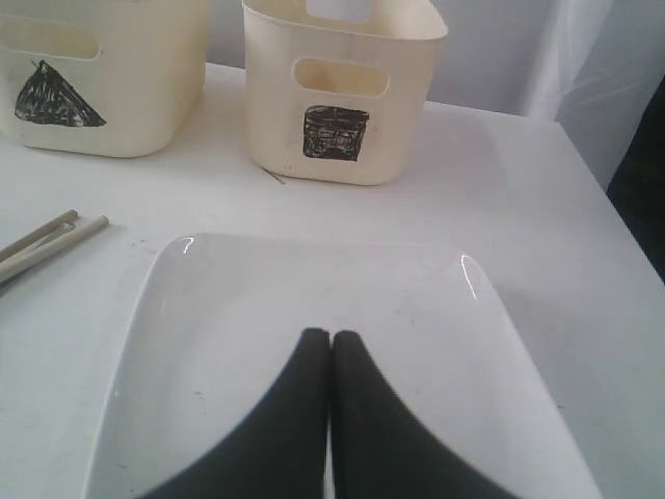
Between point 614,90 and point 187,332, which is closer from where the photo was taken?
point 187,332

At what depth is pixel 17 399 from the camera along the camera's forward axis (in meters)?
0.287

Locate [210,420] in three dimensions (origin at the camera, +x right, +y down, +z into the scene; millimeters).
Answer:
(-67, 109, 288)

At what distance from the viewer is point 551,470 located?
0.930 feet

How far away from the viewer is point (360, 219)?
1.540 feet

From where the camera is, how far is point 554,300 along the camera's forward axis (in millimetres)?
408

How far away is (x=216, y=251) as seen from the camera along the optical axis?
1.278ft

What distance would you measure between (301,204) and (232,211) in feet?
0.215

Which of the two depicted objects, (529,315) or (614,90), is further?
(614,90)

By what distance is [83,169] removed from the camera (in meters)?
0.486

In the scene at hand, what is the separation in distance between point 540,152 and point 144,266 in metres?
0.484

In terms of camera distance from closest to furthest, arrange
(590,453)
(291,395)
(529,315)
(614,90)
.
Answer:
(291,395) → (590,453) → (529,315) → (614,90)

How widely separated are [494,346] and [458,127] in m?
0.389

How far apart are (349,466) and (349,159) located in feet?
1.427

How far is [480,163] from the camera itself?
0.593m

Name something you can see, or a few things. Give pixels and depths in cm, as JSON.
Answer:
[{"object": "plate", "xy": [312, 301], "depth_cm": 37.3}]

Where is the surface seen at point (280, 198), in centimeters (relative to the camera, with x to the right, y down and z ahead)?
(-4.8, -2.6, 48.5)

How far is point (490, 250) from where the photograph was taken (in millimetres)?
455
